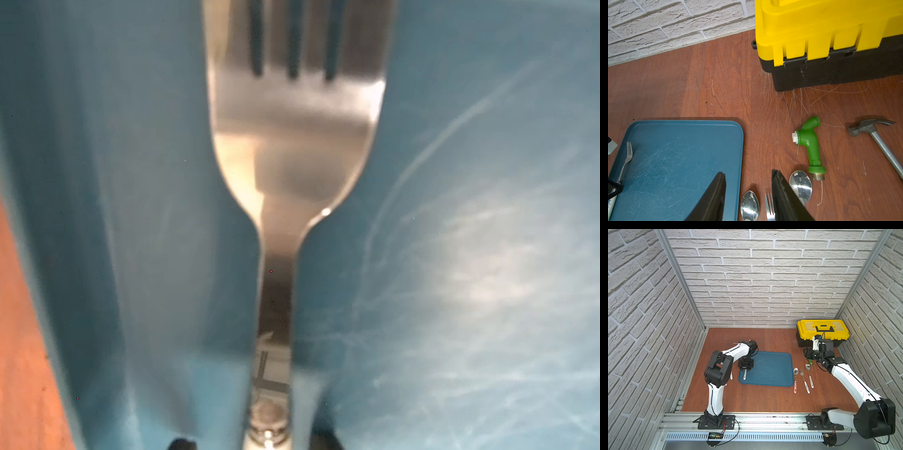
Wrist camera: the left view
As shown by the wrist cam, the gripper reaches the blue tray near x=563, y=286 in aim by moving up.
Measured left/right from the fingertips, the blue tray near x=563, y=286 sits 48 millimetres right.
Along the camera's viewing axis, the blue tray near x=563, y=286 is 64 millimetres out.
